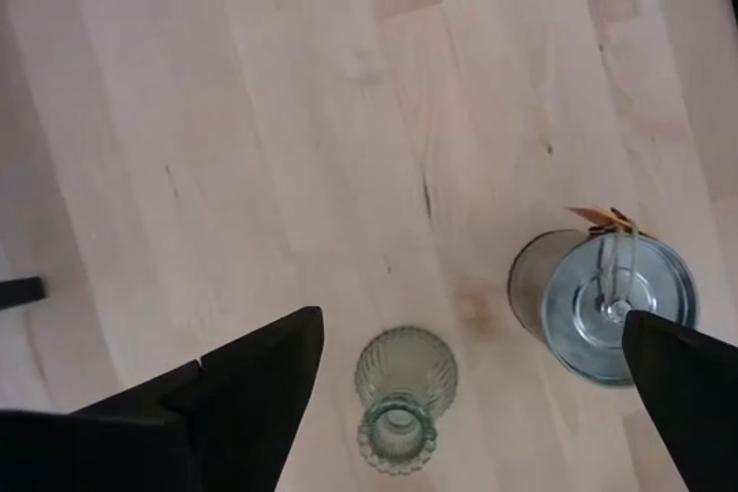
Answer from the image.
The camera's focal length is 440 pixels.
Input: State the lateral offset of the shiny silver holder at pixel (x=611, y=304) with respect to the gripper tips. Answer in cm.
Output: right by 7.7
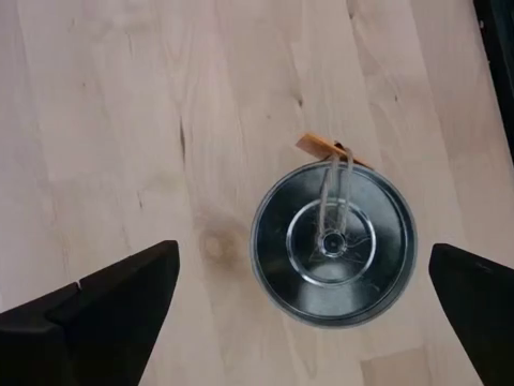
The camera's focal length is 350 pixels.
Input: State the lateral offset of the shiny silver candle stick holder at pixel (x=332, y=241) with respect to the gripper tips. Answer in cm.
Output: right by 1.8
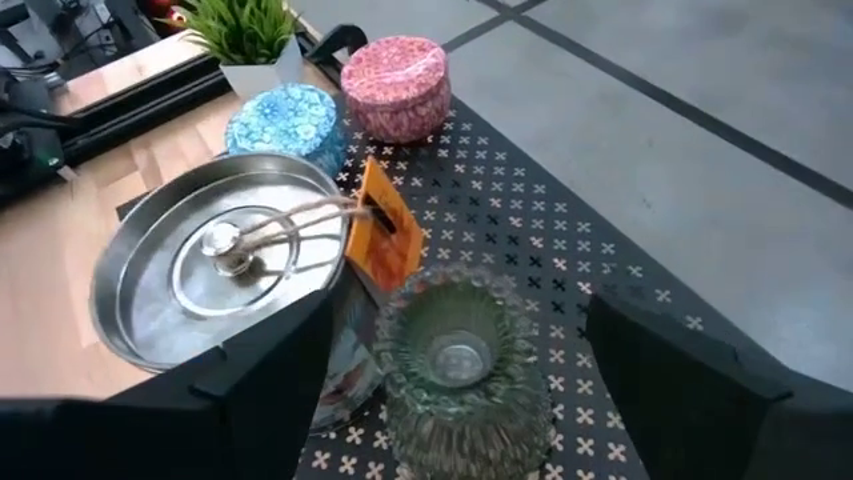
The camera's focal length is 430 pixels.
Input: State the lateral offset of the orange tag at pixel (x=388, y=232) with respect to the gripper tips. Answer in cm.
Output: left by 2.3
